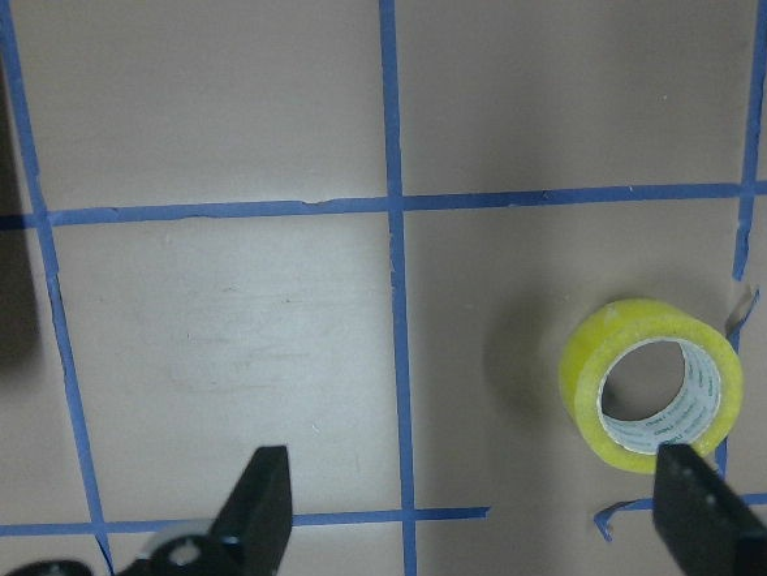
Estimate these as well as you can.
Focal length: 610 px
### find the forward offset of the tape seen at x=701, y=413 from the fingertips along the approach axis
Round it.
24 centimeters

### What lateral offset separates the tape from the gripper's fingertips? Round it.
right by 17 centimeters

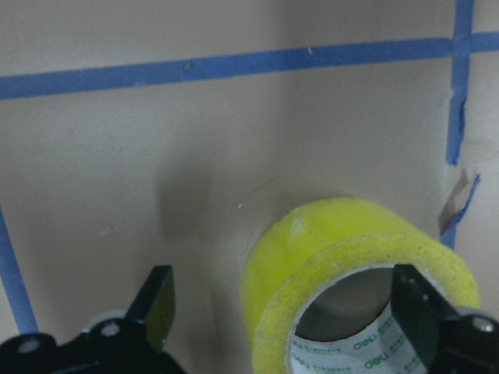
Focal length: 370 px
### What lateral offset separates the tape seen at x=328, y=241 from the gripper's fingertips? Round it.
right by 2 centimeters

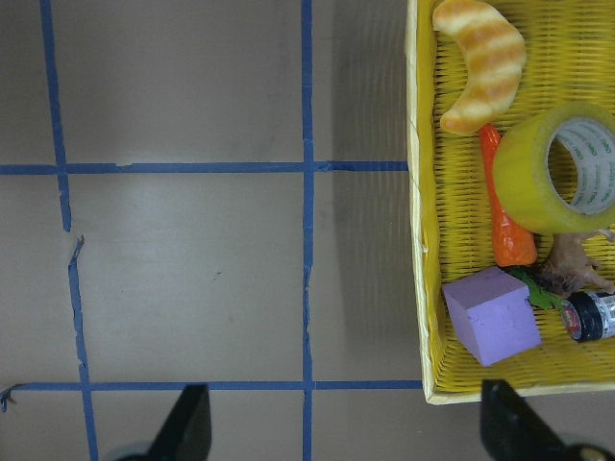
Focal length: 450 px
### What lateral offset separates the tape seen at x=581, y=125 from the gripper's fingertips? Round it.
right by 22 centimeters

